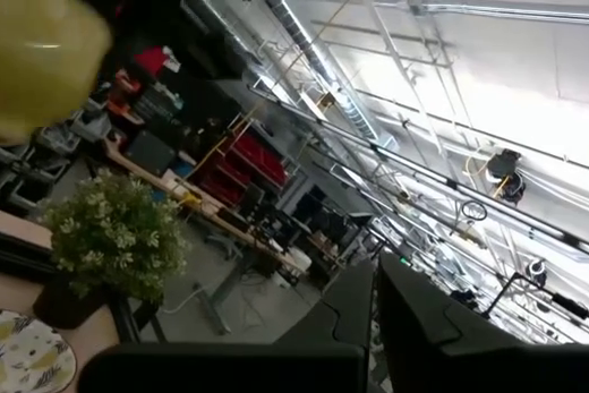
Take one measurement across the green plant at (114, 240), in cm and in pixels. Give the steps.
Real size ≈ 14.9 cm
Edges: (111, 286), (120, 176)
Size in the image = √((120 - 111)² + (286 - 176)²) = 110 px
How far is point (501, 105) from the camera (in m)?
3.338
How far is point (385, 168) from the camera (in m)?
5.152
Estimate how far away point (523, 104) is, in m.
3.153
